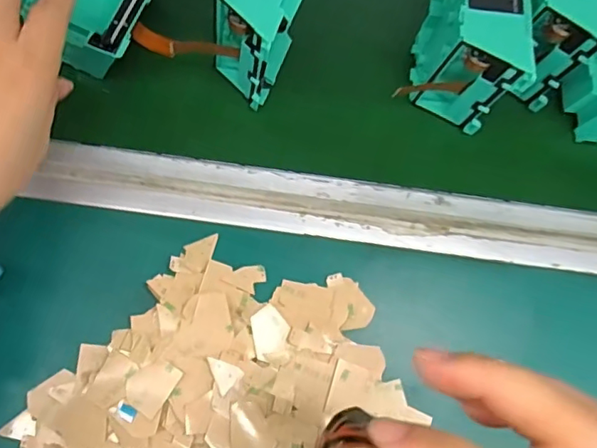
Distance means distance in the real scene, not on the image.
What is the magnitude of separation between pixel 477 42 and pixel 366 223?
11.3cm

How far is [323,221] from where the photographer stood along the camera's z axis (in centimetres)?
33.4

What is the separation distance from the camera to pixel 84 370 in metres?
0.289

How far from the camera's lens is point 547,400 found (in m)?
0.164

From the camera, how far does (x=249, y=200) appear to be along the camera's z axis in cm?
33.0

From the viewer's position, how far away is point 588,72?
0.359 meters

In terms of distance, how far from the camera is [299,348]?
30.3cm

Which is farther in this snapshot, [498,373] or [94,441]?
[94,441]

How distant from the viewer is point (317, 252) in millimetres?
330

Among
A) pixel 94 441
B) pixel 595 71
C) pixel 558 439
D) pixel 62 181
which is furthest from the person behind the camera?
pixel 595 71

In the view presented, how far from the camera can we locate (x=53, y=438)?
28.1 centimetres

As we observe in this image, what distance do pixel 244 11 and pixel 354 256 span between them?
0.497 feet

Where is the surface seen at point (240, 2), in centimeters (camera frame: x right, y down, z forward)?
(-3.1, -11.5, 28.4)

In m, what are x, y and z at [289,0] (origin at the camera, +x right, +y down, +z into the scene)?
(-0.006, -0.118, 0.292)

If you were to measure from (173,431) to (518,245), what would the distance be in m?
0.228

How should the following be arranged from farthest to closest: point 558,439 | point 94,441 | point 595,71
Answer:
point 595,71 > point 94,441 > point 558,439

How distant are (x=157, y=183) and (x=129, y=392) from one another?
4.75 inches

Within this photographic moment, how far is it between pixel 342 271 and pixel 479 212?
92 mm

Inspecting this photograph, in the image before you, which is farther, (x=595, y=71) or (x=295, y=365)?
(x=595, y=71)

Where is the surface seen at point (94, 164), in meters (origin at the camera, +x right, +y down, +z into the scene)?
(-0.124, -0.036, 0.320)

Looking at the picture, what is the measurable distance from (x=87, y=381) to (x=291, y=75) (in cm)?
22.5

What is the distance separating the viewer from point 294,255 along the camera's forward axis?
0.327 meters

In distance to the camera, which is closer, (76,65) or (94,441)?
(94,441)
